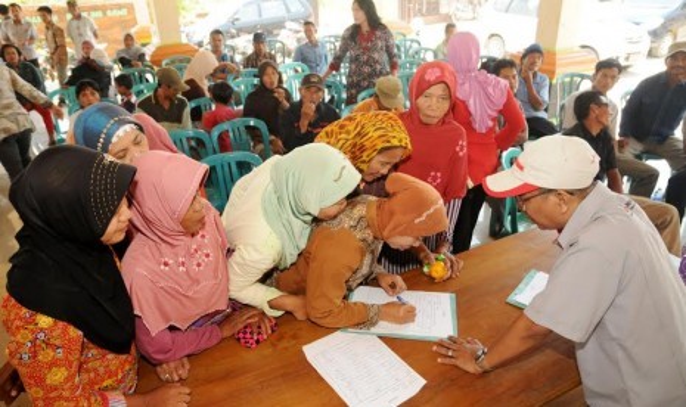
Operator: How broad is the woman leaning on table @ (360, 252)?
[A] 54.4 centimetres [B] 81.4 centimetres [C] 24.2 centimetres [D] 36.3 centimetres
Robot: D
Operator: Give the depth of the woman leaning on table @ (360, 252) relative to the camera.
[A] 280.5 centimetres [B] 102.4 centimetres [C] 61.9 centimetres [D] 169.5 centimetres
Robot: D
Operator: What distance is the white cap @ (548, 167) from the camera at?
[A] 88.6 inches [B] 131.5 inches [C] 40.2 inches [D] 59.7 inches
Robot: D
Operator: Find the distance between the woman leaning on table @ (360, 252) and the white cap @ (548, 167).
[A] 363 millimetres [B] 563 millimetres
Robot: B
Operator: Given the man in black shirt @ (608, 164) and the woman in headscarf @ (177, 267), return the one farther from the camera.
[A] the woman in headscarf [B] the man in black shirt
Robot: B
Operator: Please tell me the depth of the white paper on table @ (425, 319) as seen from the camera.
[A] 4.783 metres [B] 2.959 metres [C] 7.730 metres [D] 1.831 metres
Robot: D
